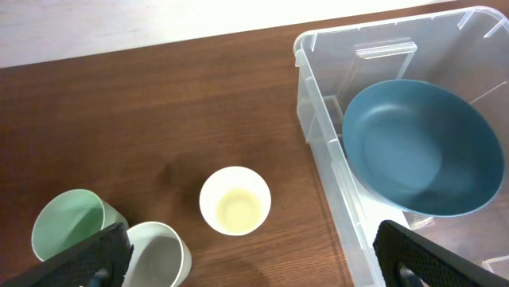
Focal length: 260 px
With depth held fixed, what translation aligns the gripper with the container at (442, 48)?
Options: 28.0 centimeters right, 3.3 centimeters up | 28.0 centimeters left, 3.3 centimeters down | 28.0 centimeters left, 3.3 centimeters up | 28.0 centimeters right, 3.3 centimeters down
28.0 centimeters right, 3.3 centimeters up
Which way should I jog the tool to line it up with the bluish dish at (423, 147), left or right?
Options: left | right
right
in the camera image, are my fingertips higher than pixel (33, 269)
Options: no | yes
yes
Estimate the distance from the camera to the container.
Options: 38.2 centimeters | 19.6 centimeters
38.2 centimeters
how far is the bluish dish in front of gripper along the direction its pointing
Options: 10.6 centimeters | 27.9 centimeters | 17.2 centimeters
27.9 centimeters
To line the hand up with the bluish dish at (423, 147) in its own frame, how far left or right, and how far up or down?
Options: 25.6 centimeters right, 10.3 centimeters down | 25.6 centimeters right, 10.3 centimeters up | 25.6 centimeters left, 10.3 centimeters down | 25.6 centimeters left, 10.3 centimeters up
25.6 centimeters right, 10.3 centimeters down
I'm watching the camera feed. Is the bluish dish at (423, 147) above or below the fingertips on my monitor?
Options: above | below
above
